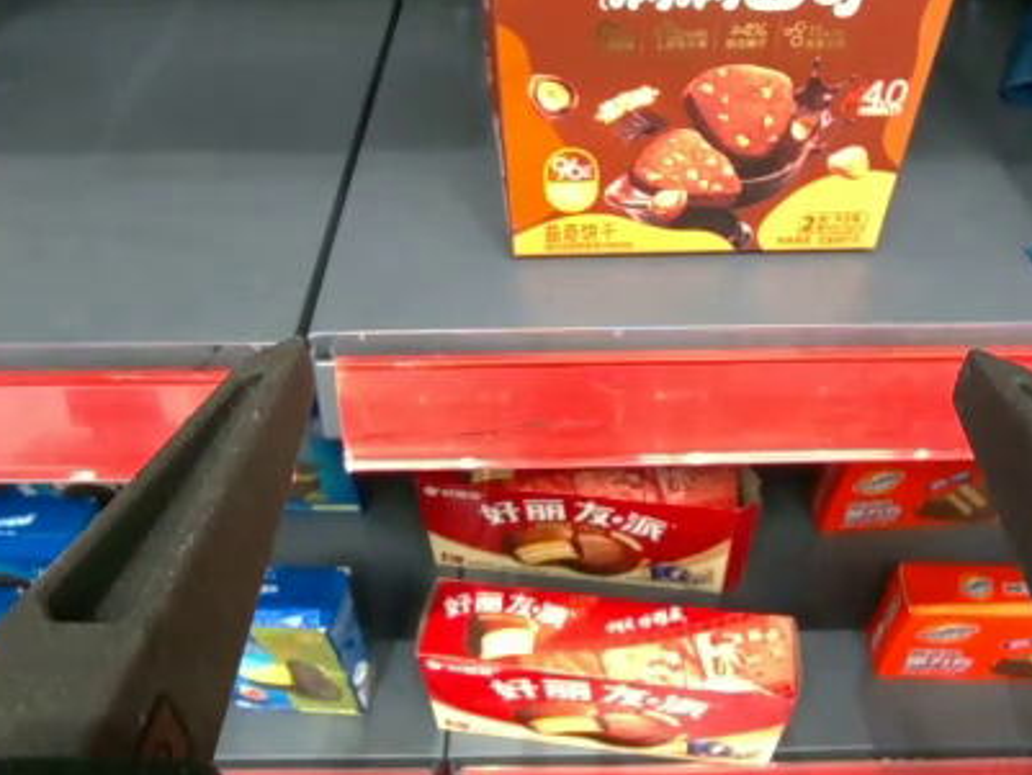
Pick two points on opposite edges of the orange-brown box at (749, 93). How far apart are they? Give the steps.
Real size ≈ 13.4 cm
Edges: (495, 93), (922, 93)
Apparent size = 922 - 495 = 427 px
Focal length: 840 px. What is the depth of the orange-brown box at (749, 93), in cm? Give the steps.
Distance = focal length · real size / apparent size = 840 · 13.4 / 427 = 26.4 cm
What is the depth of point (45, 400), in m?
0.284
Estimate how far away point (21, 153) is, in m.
0.372
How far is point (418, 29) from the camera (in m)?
0.448
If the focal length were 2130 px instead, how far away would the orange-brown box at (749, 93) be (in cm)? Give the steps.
Distance = focal length · real size / apparent size = 2130 · 13.4 / 427 = 66.8 cm
